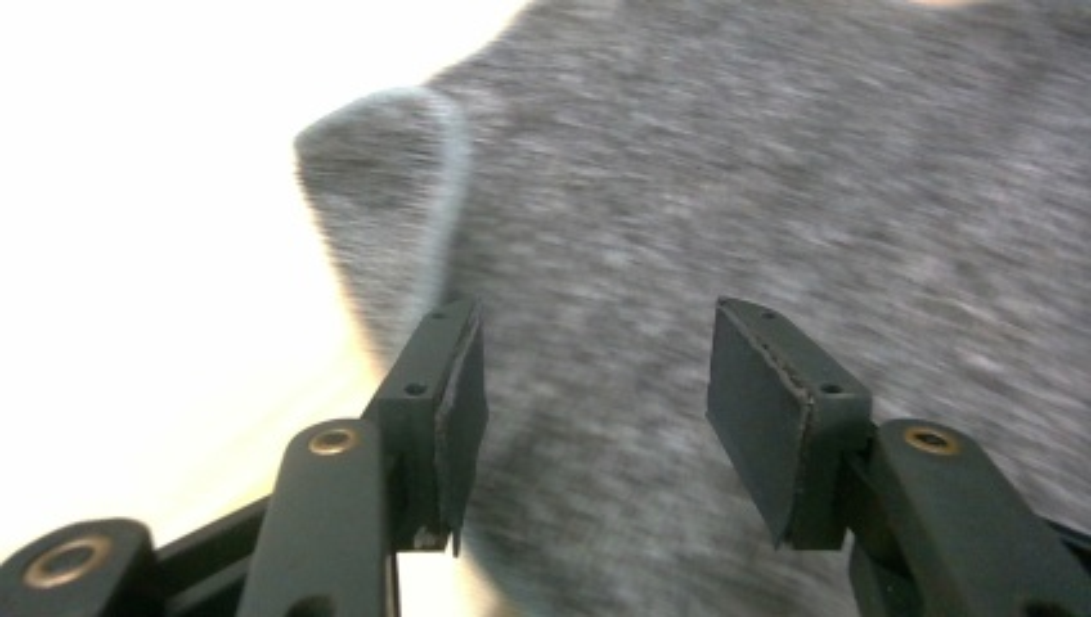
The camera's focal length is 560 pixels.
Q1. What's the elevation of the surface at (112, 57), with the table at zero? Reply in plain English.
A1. It's 0.0 cm up.

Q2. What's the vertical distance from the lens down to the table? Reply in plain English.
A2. The camera is at 13.2 cm.

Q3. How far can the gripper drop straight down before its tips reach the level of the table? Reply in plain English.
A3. The tips are 3.3 cm up.

